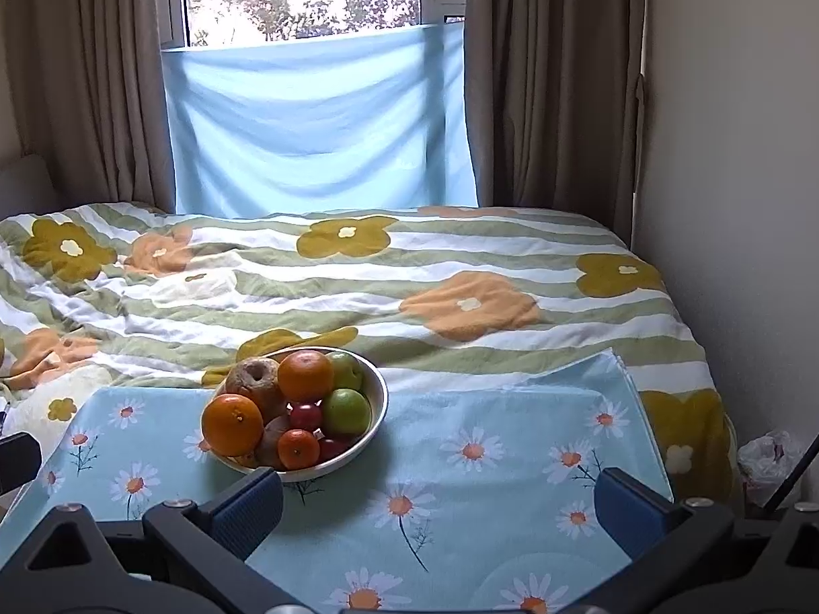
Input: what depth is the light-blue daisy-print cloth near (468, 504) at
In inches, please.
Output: Approx. 17.5 inches
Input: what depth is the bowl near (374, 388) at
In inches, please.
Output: Approx. 21.1 inches
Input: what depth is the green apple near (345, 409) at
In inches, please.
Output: Approx. 18.8 inches
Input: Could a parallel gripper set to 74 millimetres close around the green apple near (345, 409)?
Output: Yes
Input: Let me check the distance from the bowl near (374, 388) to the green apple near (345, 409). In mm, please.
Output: Approx. 65 millimetres
